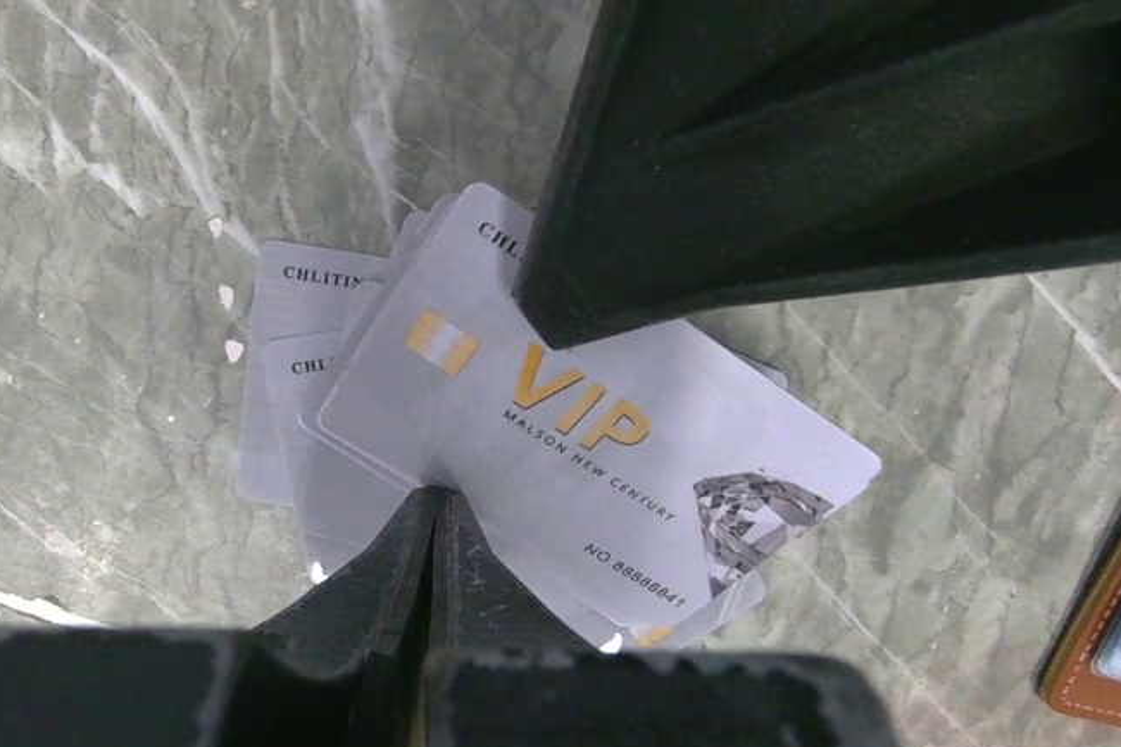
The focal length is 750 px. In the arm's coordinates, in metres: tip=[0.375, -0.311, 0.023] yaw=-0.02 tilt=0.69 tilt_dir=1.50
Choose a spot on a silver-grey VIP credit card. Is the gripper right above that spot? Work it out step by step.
Silver-grey VIP credit card: pixel (604, 432)
Spot straight below the gripper: (440, 491)
Error right in the image ≈ 0.032 m
Error up in the image ≈ 0.016 m
Image right, in the arm's axes = (cos(yaw), sin(yaw)) = (cos(-0.02), sin(-0.02)) = (1.000, -0.020)
Image up, in the arm's axes = (-sin(yaw), cos(yaw)) = (0.020, 1.000)
Move = error right × image right + error up × image up = 0.032 × (1.000, -0.020) + 0.016 × (0.020, 1.000) = (0.032, 0.015) m
Goal = tip + move = (0.375, -0.311) + (0.032, 0.015) = (0.407, -0.296) m
Length of the move = √(0.032² + 0.015²) = 0.035 m
Lined up (within 0.02 m)? 0.035 ≥ 0.02, so no
